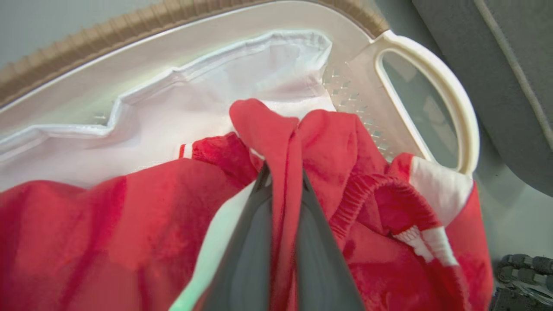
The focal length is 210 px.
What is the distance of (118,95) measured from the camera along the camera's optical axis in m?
0.126

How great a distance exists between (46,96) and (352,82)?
196 mm

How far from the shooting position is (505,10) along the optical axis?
205mm

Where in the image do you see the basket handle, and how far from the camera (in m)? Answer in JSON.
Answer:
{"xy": [466, 116], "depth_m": 0.120}

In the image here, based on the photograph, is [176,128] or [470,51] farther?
[470,51]

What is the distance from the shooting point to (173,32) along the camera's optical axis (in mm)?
116

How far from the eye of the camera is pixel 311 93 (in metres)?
0.202

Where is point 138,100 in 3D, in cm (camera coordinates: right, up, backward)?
(-9.1, 3.1, -13.6)

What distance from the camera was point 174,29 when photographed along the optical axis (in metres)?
0.115

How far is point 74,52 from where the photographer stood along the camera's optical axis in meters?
0.094

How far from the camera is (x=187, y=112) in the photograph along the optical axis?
17.3cm

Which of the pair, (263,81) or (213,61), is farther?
(263,81)

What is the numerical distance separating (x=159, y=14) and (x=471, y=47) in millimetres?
350

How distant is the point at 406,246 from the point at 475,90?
29.4 centimetres

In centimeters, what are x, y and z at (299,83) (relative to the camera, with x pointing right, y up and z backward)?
(2.0, 5.8, -18.5)

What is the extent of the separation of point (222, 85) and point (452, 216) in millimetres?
183

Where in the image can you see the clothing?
[86, 224]

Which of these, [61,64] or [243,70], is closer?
[61,64]

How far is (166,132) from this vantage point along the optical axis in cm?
17.2
